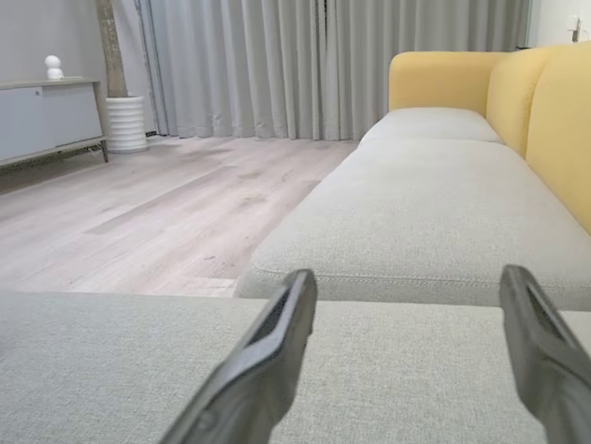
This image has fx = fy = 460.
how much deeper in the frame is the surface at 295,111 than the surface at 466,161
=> About 2.63 m.
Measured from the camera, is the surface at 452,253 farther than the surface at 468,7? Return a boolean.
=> False
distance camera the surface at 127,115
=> About 3.32 m.
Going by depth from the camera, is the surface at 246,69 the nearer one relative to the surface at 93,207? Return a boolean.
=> False
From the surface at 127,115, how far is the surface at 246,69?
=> About 0.96 m.
